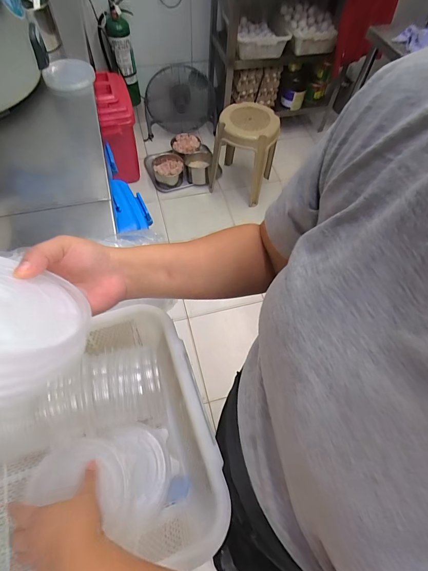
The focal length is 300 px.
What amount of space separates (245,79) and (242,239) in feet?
5.520

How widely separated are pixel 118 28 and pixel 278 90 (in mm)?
909

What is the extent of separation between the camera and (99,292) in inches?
12.40

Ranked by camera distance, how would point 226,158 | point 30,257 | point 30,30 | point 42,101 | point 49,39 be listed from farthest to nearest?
point 226,158
point 49,39
point 42,101
point 30,30
point 30,257

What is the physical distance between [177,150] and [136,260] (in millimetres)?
1811

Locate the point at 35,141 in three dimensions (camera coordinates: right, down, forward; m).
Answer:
(-0.526, -0.423, 0.883)

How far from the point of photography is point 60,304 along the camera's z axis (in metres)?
0.246

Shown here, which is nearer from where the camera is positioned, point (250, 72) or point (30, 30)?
point (30, 30)

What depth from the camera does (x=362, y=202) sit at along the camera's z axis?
0.195 metres

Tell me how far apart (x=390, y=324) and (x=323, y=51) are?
6.475ft

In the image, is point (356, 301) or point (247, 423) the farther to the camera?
point (247, 423)

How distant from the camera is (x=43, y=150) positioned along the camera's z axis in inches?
35.58

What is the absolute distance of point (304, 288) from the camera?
21.2 centimetres

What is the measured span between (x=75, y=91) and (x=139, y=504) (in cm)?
104.0

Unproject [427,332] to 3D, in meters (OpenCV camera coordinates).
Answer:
(0.115, 0.026, 0.161)

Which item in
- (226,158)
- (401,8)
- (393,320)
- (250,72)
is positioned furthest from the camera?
(226,158)

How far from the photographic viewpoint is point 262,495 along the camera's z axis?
0.260m

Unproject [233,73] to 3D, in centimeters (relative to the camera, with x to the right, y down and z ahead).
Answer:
(10.6, -113.3, 160.3)

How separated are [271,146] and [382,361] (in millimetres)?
1538

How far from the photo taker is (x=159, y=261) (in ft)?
1.120

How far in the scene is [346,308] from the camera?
18.9 centimetres

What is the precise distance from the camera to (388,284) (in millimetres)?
182
